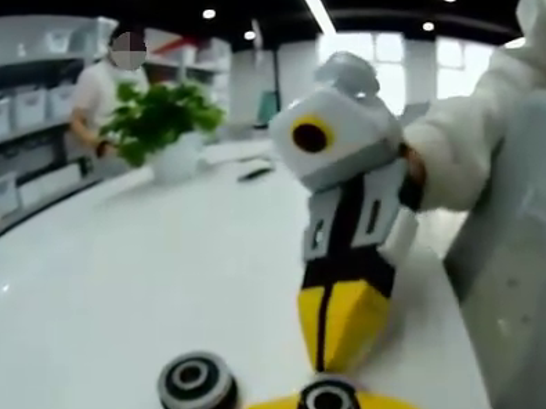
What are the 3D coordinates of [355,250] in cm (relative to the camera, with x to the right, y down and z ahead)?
(4.6, 2.5, 15.7)

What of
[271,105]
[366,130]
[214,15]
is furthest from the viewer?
[214,15]

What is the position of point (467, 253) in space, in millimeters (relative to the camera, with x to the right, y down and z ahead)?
(177, 39, 225)

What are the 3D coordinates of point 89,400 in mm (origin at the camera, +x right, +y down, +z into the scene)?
(-126, 114, 131)

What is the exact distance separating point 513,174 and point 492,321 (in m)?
0.126

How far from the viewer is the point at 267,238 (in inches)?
13.33

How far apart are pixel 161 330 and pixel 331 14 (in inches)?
200.99

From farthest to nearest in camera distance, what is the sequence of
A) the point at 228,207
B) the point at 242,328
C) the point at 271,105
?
the point at 271,105 > the point at 228,207 > the point at 242,328

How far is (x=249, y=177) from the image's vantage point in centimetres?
66.7

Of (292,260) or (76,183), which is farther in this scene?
(76,183)

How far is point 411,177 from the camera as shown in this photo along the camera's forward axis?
0.179 m

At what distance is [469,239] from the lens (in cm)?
22.8

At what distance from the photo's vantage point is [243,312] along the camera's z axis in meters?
0.208

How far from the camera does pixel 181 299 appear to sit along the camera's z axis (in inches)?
9.29

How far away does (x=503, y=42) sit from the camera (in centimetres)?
341.4

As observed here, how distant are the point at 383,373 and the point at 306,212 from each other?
11.37 inches

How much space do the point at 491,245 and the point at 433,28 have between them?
5.450 meters

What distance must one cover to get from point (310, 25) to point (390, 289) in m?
5.581

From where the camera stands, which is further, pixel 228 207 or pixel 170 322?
pixel 228 207

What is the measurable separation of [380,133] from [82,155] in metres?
3.103

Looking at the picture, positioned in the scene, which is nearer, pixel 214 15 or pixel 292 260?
pixel 292 260

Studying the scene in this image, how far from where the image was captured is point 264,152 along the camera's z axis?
43.95 inches

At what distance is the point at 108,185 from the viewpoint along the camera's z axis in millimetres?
1022
